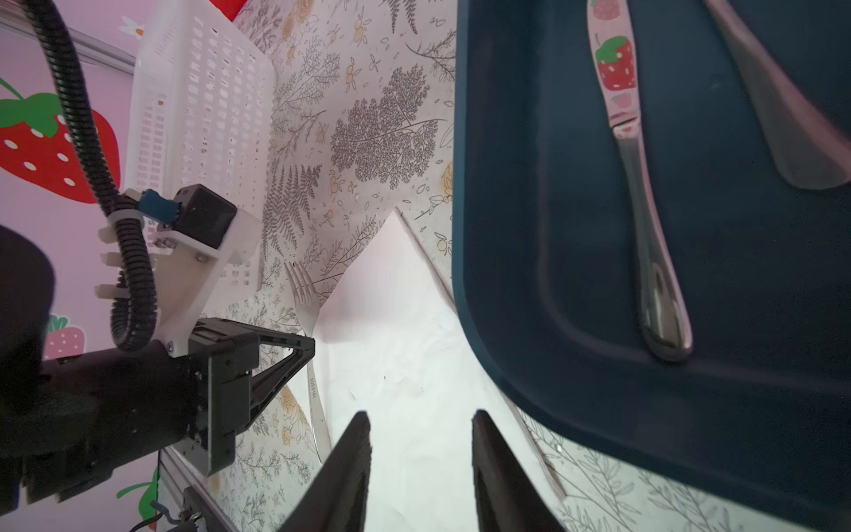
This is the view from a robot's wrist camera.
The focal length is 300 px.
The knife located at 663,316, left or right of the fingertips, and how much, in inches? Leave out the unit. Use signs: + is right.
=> 4.0
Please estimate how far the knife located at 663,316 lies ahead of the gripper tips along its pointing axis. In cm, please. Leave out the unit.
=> 3.7
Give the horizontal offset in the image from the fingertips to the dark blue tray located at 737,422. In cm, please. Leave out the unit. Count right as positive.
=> 10.0
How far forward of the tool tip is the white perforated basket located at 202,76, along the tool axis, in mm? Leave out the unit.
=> 278
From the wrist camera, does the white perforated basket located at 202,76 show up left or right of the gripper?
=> left
